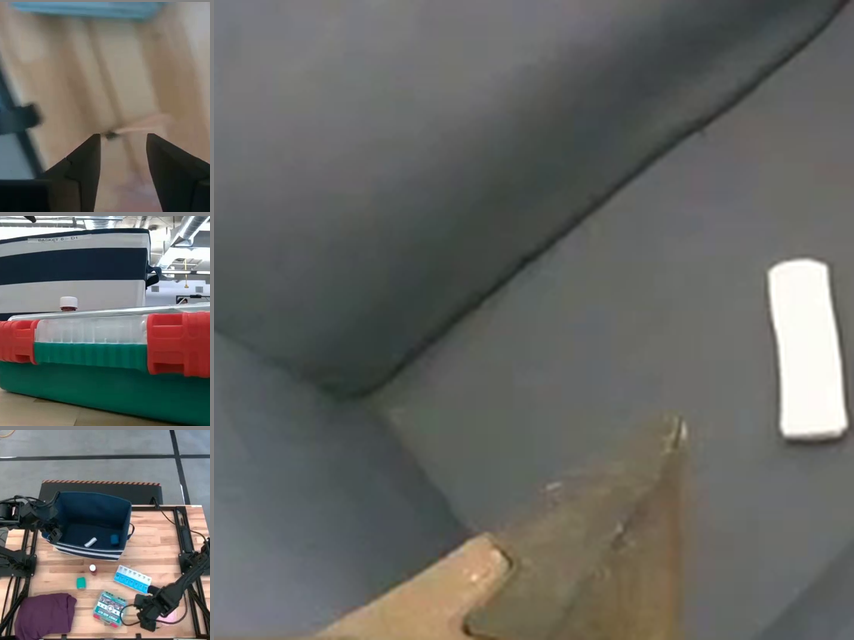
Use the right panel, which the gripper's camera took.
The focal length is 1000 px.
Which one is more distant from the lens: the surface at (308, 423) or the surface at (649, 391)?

surface at (649, 391)

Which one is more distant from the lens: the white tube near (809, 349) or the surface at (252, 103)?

white tube near (809, 349)

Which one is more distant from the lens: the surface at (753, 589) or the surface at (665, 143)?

surface at (665, 143)

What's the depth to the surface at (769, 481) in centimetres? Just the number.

42.7

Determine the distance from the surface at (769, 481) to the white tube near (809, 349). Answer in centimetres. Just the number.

6.1

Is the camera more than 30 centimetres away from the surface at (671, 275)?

Yes.

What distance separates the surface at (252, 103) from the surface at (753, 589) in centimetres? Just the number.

26.6

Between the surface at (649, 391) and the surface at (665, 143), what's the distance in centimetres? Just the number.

12.2

